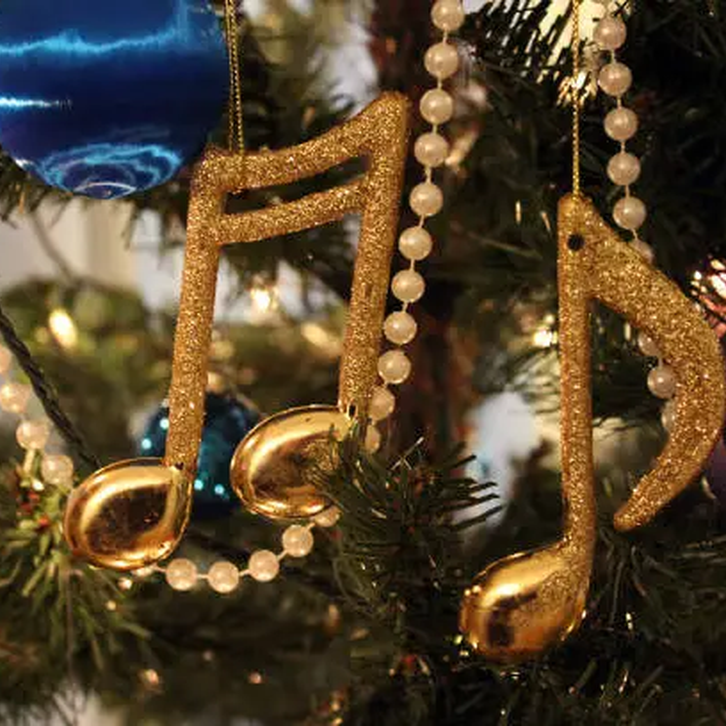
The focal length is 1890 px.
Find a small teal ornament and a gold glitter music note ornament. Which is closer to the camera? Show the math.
Small teal ornament: at (210, 451), depth: about 59.0 cm
Gold glitter music note ornament: at (285, 438), depth: about 46.9 cm
Depths: 46.9 < 59.0
Closer: gold glitter music note ornament
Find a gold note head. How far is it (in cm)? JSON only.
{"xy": [525, 604], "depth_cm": 46.0}
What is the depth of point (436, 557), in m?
0.478
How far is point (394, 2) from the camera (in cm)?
60.5
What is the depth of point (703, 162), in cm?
53.3
